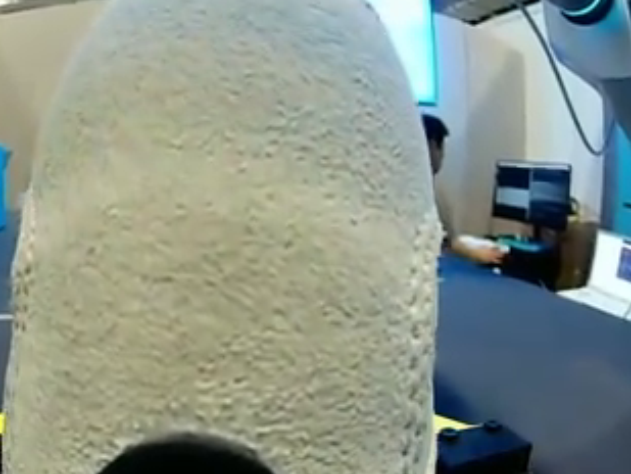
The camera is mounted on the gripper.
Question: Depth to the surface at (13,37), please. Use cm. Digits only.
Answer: 192

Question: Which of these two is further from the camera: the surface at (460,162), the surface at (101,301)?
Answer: surface at (460,162)

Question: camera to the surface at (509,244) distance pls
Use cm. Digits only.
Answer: 228

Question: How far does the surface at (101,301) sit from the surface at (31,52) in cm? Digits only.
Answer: 273

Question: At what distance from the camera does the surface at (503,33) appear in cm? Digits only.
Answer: 315

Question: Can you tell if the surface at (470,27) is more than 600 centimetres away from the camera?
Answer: no

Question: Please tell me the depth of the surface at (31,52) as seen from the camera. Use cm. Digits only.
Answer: 196

